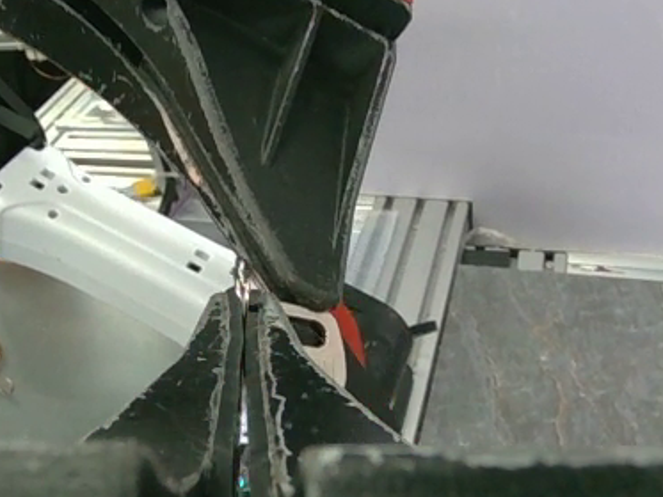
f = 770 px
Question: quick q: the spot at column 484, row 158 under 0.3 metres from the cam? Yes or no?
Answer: No.

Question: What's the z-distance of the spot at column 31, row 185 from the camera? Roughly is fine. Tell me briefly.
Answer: Roughly 0.43 metres.

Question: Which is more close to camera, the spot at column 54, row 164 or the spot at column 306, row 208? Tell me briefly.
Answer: The spot at column 306, row 208.

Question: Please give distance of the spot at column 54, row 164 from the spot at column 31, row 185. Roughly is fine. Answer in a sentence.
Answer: It comes to 0.02 metres.

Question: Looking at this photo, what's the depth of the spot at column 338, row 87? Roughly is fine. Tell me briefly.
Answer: Somewhere near 0.20 metres.

